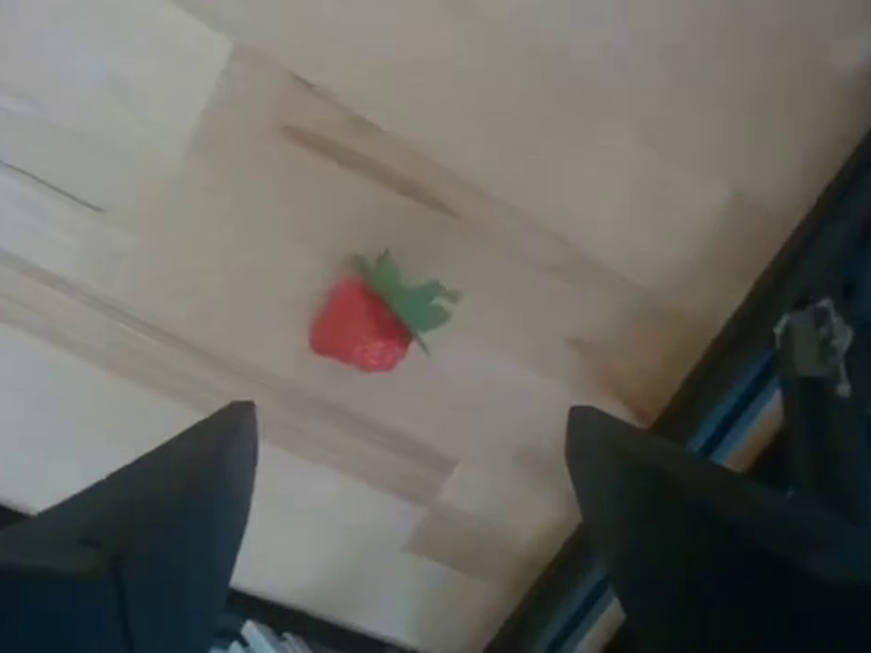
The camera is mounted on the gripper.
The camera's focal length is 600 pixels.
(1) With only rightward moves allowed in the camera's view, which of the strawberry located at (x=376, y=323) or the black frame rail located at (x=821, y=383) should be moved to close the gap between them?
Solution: The strawberry.
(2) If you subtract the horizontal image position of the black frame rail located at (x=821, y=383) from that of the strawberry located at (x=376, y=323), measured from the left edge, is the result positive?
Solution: No.
